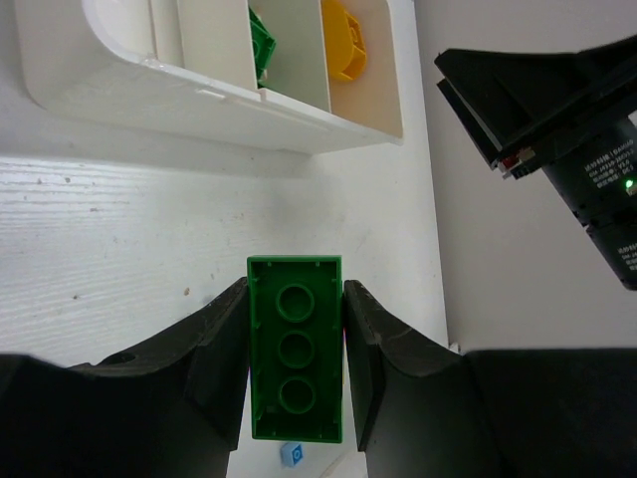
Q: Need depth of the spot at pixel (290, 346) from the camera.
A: around 13.6 centimetres
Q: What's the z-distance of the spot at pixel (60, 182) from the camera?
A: around 20.4 centimetres
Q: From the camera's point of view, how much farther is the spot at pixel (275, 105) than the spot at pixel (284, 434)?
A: around 7.7 centimetres
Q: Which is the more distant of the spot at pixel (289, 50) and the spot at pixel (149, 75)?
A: the spot at pixel (289, 50)
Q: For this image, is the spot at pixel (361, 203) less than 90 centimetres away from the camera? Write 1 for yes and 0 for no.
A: 1
